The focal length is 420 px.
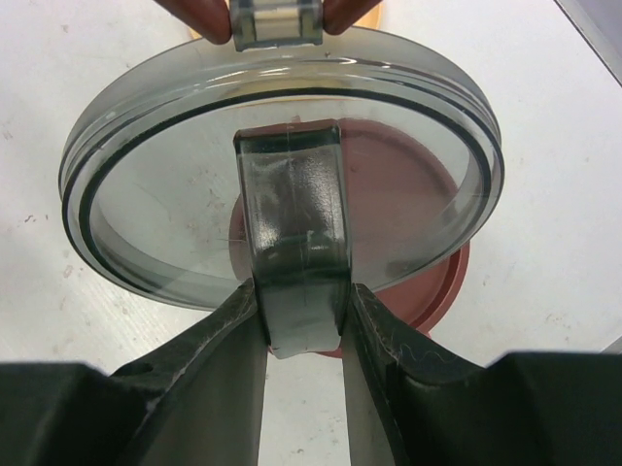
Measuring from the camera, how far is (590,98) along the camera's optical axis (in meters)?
0.469

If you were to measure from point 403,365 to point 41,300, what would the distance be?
0.418 m

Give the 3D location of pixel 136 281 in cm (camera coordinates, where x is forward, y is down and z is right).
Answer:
(15.5, 1.8, -6.4)

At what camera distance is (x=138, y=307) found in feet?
1.305

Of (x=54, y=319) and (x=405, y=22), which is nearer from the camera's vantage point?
(x=54, y=319)

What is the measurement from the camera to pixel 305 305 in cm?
12.3

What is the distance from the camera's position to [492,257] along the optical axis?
44.0 centimetres

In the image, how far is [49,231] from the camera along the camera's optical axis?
39.7 cm

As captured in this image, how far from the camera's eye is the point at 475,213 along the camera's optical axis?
0.157 m

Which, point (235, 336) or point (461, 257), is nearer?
point (235, 336)

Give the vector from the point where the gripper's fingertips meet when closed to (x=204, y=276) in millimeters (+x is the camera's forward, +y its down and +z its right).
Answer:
(18, -1, -40)

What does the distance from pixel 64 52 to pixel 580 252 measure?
0.572 m

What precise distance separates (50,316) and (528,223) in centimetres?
48.6

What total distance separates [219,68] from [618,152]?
52.4 cm

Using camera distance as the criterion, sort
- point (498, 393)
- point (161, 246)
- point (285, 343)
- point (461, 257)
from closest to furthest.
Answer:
point (498, 393), point (285, 343), point (161, 246), point (461, 257)

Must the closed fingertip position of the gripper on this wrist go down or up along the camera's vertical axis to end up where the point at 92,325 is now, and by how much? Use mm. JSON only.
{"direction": "down", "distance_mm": 69}

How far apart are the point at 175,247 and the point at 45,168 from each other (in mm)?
324

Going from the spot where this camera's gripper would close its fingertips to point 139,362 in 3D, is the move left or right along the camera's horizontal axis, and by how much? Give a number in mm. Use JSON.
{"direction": "left", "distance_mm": 27}

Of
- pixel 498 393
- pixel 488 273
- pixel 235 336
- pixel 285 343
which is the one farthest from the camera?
pixel 488 273

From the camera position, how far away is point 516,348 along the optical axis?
1.421ft

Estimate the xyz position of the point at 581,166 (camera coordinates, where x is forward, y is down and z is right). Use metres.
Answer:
(0.460, -0.073, 0.298)

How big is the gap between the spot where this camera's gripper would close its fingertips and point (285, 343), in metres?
0.026

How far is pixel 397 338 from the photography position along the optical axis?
8.9 centimetres

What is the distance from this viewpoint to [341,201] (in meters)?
0.109

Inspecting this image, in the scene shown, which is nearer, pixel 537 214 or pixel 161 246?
pixel 161 246

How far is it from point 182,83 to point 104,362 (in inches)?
14.59

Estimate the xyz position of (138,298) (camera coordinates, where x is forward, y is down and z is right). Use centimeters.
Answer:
(39.8, 6.2, -16.3)
